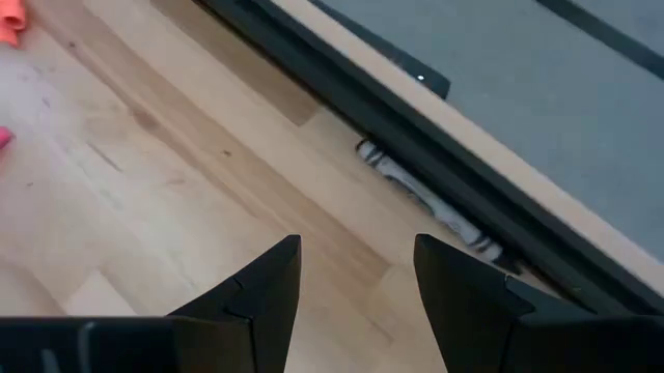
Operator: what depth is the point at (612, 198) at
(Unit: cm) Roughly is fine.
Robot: Approximately 16 centimetres.
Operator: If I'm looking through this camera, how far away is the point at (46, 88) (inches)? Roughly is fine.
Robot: Approximately 7 inches.
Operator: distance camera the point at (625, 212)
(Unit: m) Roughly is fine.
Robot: Approximately 0.16 metres.
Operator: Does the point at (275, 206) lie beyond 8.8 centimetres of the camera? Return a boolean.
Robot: True
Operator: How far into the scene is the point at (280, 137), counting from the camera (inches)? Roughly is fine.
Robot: Approximately 7 inches.
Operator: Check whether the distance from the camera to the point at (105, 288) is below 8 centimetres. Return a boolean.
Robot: False
